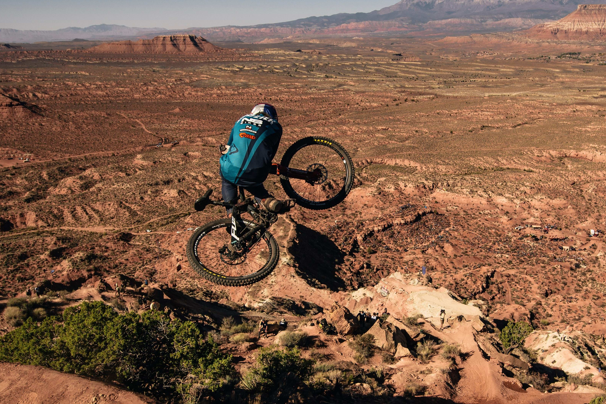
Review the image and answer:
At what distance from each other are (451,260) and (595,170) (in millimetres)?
27624

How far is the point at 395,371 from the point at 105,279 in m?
18.8

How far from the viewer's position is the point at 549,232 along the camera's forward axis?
120 ft

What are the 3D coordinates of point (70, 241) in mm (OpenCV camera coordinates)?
(-17301, 3150, 35757)

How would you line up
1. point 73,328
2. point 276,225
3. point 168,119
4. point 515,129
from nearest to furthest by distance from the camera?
1. point 73,328
2. point 276,225
3. point 515,129
4. point 168,119

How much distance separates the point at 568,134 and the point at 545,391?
5566 cm

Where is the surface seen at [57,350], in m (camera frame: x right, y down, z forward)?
(-6.90, 4.25, 13.22)

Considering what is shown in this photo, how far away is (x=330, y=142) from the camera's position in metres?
9.47

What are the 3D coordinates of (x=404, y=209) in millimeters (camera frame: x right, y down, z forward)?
(9473, 777, 41121)

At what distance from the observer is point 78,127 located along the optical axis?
3046 inches

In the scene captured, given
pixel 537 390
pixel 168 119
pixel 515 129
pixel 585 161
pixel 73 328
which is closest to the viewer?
pixel 73 328

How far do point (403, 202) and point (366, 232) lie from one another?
747 centimetres

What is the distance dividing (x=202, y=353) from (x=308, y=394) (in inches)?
171

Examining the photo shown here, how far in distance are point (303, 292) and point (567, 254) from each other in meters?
20.8

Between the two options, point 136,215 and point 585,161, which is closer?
point 136,215

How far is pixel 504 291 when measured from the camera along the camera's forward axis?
95.7ft

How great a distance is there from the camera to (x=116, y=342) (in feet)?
43.1

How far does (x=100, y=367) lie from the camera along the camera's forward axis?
13.2m

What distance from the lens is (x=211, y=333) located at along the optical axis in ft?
64.9

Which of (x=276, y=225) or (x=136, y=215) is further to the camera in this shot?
(x=136, y=215)

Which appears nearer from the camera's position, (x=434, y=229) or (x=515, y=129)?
(x=434, y=229)

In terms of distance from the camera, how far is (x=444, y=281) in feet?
99.5

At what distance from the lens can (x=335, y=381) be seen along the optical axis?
54.8ft
